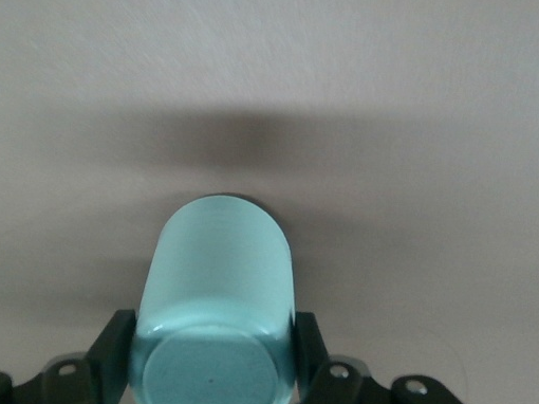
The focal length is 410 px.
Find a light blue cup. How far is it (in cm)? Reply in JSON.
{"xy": [212, 356], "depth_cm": 12.7}
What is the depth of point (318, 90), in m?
0.20
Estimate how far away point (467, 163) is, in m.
0.21
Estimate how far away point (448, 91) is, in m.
0.20
